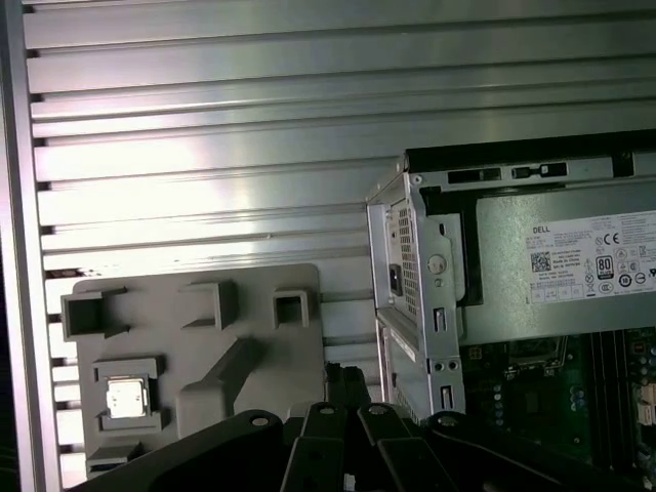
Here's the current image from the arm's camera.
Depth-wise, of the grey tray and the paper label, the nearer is the paper label.
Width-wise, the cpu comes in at 36 mm.
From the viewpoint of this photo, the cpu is 346 mm away.
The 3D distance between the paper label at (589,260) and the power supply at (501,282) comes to 49 mm.
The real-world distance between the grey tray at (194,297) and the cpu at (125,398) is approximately 103 mm.
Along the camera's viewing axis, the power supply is 210 mm out.
